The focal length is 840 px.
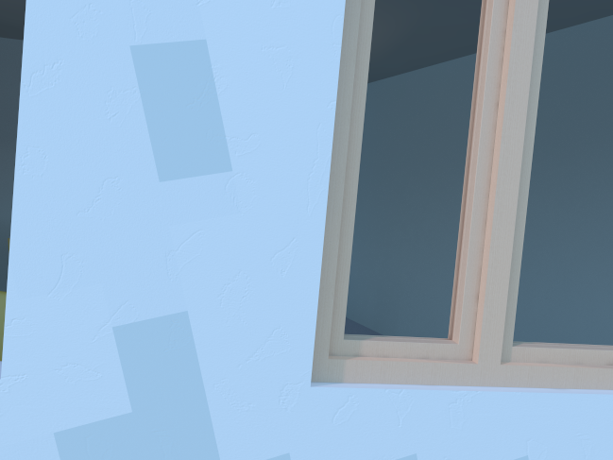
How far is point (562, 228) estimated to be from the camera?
17.7 ft

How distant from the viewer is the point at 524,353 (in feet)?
7.94

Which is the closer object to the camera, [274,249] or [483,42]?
[274,249]

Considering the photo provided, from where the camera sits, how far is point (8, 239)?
6.60m

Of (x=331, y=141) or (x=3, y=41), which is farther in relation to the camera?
(x=3, y=41)

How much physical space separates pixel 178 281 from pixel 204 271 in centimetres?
7

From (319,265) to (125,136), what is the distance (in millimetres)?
579

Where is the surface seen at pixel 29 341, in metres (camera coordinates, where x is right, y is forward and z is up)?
(-0.64, 1.89, -0.26)

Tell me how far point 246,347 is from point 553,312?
12.1 feet

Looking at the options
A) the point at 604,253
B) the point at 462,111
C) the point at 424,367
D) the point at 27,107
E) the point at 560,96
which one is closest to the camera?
the point at 27,107

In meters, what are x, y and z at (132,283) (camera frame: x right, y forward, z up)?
(-0.41, 1.96, -0.13)

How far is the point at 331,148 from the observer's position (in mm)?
2106

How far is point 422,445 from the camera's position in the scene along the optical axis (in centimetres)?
224

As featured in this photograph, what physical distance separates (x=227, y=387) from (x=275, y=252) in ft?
1.16

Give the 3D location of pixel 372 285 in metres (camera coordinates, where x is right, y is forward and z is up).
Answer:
(0.65, 8.38, -0.55)

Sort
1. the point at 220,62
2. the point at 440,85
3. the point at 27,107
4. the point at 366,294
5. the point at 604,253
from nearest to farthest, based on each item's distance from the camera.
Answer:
the point at 27,107 → the point at 220,62 → the point at 604,253 → the point at 440,85 → the point at 366,294

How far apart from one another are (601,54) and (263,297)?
4.06m

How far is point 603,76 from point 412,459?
3.81 metres

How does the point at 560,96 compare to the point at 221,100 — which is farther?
the point at 560,96

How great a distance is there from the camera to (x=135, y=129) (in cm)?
195

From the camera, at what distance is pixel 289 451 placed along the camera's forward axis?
2.12 metres

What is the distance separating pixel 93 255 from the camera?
76.0 inches

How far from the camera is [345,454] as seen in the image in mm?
2169
